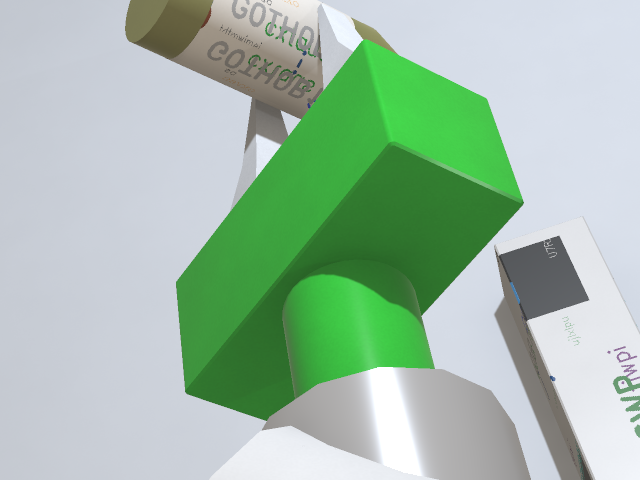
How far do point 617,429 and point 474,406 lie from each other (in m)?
0.24

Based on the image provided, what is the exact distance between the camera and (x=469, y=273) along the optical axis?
73.9 centimetres

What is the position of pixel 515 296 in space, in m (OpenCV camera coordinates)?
(0.088, 0.025, 0.674)

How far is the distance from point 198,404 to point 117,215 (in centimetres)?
14.3

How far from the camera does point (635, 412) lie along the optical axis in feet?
2.04

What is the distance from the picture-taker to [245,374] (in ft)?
1.58

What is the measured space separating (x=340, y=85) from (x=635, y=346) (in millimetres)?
238

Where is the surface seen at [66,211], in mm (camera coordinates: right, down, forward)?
(-141, -16, 830)

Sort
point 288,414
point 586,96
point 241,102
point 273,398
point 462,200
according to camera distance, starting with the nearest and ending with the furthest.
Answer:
point 288,414 → point 462,200 → point 273,398 → point 586,96 → point 241,102

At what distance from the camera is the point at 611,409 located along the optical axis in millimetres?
624

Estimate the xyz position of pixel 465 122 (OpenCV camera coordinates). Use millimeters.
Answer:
(45, -36, 462)

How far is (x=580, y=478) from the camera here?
650 millimetres

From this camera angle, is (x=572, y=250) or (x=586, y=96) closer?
(x=572, y=250)

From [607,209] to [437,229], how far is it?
31.7 centimetres

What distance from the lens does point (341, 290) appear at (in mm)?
440

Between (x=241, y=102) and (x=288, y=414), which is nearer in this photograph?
(x=288, y=414)

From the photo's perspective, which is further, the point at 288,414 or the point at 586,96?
the point at 586,96

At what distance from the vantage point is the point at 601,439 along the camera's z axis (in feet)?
2.02

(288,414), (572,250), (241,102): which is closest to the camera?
(288,414)

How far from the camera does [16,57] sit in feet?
3.04

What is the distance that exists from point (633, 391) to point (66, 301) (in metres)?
0.31

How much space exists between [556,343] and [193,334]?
0.21m

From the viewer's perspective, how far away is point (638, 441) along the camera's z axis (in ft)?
2.01
